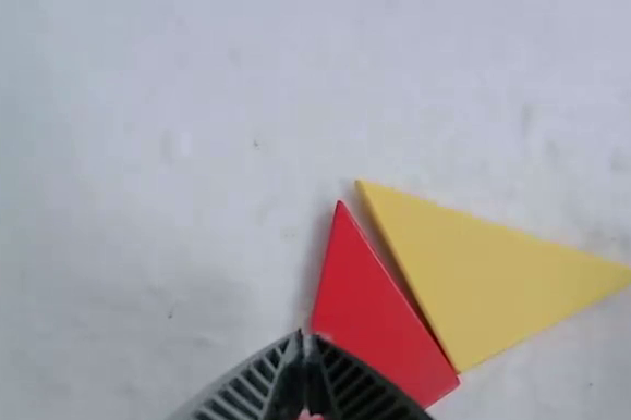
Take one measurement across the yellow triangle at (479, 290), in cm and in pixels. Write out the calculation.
Real size ≈ 4.5 cm
Edges: (455, 366), (501, 226)
Size in pixels = √((501 - 455)² + (366 - 226)²) = 147 px
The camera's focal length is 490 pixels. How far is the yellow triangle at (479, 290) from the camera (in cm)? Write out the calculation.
Distance from the camera = focal length · real size / size in pixels = 490 · 4.5 / 147 = 15.0 cm
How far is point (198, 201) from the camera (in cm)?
15.9
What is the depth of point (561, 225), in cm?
16.3
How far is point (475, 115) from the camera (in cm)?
16.5
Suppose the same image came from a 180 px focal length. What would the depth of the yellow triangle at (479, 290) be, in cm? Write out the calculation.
Distance from the camera = focal length · real size / size in pixels = 180 · 4.5 / 147 = 5.5 cm
